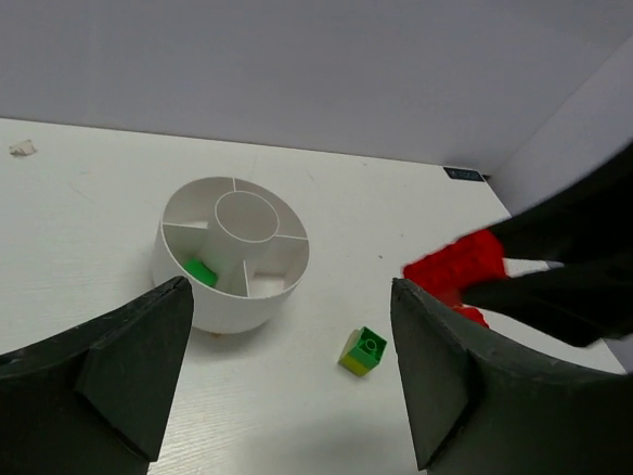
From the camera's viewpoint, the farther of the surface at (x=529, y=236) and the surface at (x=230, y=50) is the surface at (x=230, y=50).
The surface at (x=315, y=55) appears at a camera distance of 57 cm.
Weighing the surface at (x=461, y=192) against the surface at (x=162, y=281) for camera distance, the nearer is the surface at (x=162, y=281).
